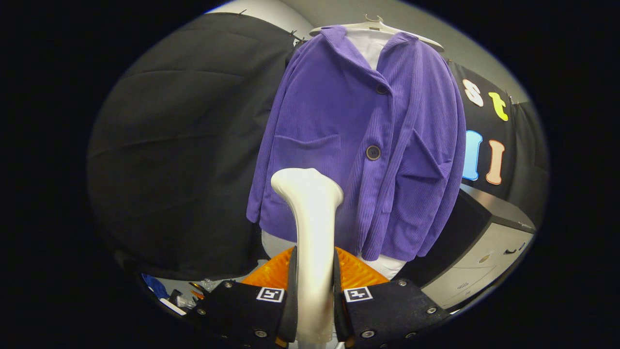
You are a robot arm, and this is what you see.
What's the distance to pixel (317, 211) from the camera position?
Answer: 13.9 cm, roughly.
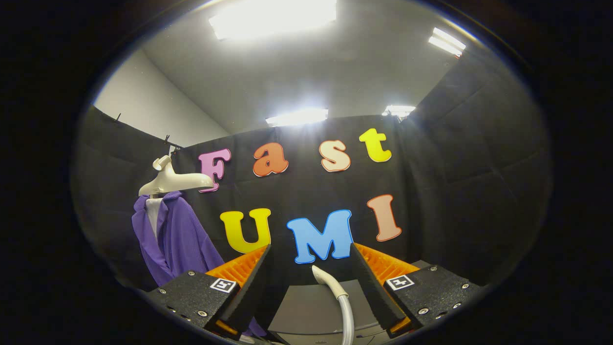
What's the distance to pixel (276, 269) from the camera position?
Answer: 71.3 cm, roughly.
